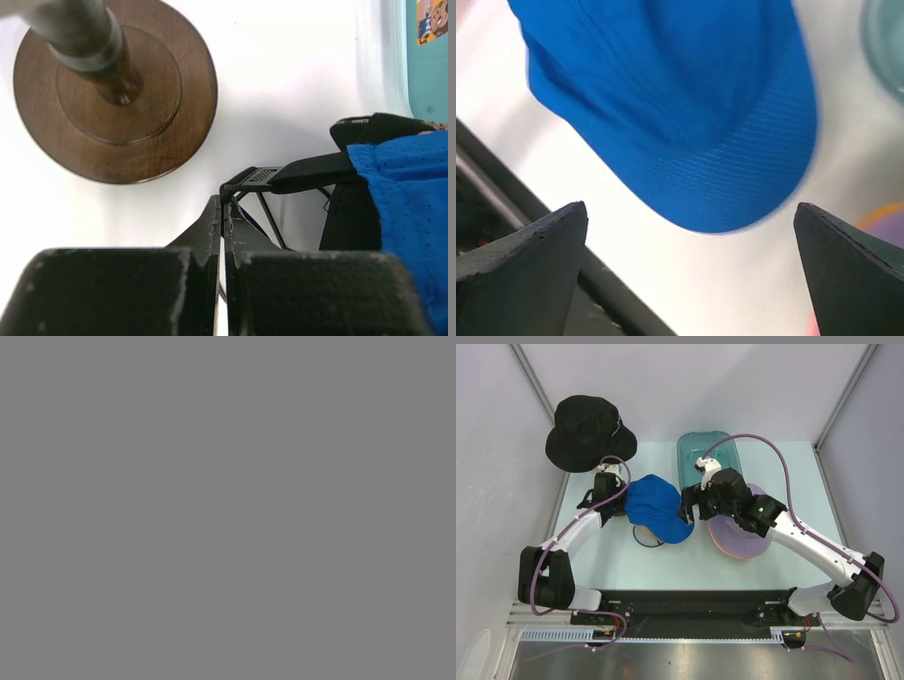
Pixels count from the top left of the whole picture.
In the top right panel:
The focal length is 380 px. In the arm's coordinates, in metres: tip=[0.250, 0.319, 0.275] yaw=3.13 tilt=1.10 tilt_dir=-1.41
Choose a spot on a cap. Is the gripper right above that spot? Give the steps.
Cap: at (669, 77)
Where the gripper would land: (773, 221)
Offset right in the image ≈ -0.027 m
Offset up in the image ≈ 0.075 m
Image right, in the arm's axes = (cos(yaw), sin(yaw)) = (cos(3.13), sin(3.13)) = (-1.000, 0.012)
Image up, in the arm's axes = (-sin(yaw), cos(yaw)) = (-0.012, -1.000)
Move = offset right × image right + offset up × image up = -0.027 × (-1.000, 0.012) + 0.075 × (-0.012, -1.000) = (0.026, -0.075) m
Goal = tip + move = (0.250, 0.319) + (0.026, -0.075) = (0.276, 0.244) m
Distance to move = √(0.026² + (-0.075)²) = 0.079 m
Lined up (within 0.02 m)? 0.079 ≥ 0.02, so no
